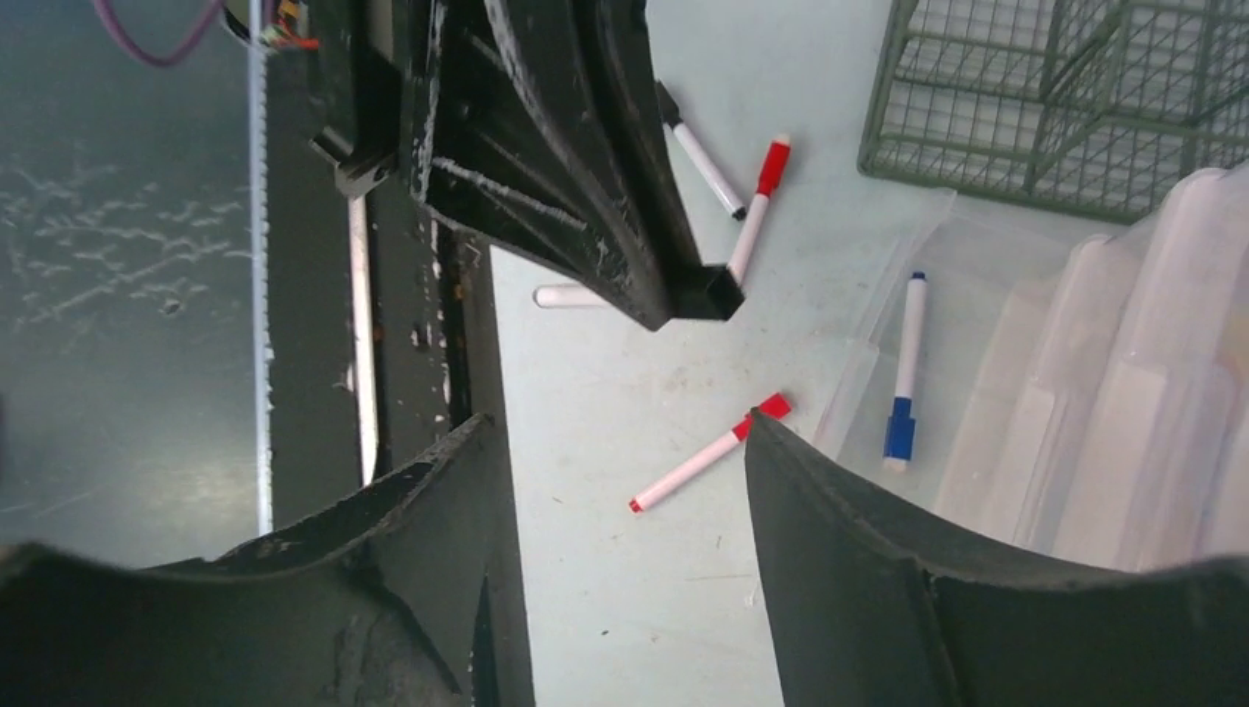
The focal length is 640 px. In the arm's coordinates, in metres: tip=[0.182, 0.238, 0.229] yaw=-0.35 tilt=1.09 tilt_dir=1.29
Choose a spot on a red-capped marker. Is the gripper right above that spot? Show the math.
Red-capped marker: at (713, 449)
Spot straight below the gripper: (674, 457)
Gap right in the picture ≈ 0.023 m
Gap up in the picture ≈ 0.004 m
Picture right, in the arm's axes = (cos(yaw), sin(yaw)) = (cos(-0.35), sin(-0.35)) = (0.939, -0.343)
Picture up, in the arm's axes = (-sin(yaw), cos(yaw)) = (0.343, 0.939)
Move = gap right · picture right + gap up · picture up = 0.023 · (0.939, -0.343) + 0.004 · (0.343, 0.939) = (0.023, -0.004) m
Target = tip + move = (0.182, 0.238) + (0.023, -0.004) = (0.205, 0.234) m
Length of the move = √(0.023² + (-0.004)²) = 0.023 m
Lined up (within 0.02 m)? 0.023 ≥ 0.02, so no
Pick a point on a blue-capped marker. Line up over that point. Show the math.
Blue-capped marker: at (899, 435)
Spot straight below the gripper: (674, 457)
Gap right in the picture ≈ 0.120 m
Gap up in the picture ≈ 0.011 m
Picture right, in the arm's axes = (cos(yaw), sin(yaw)) = (cos(-0.35), sin(-0.35)) = (0.939, -0.343)
Picture up, in the arm's axes = (-sin(yaw), cos(yaw)) = (0.343, 0.939)
Move = gap right · picture right + gap up · picture up = 0.120 · (0.939, -0.343) + 0.011 · (0.343, 0.939) = (0.116, -0.031) m
Target = tip + move = (0.182, 0.238) + (0.116, -0.031) = (0.298, 0.207) m
Length of the move = √(0.116² + (-0.031)²) = 0.120 m
Lined up before moving (within 0.02 m)? 0.120 ≥ 0.02, so no
